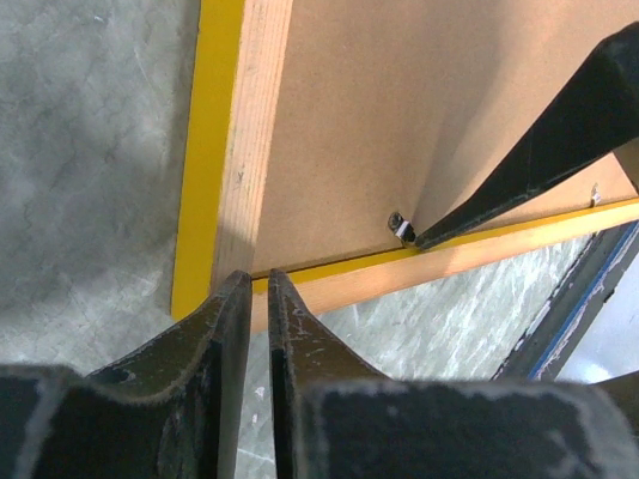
**How far into the scene is the brown fibreboard backing at <451, 17>, counting from the camera, in mm? Answer in JSON.**
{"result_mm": 189}

**So is the brown fibreboard backing at <451, 17> left of the fingers, or right of them? Answer in JSON.**
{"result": "right"}

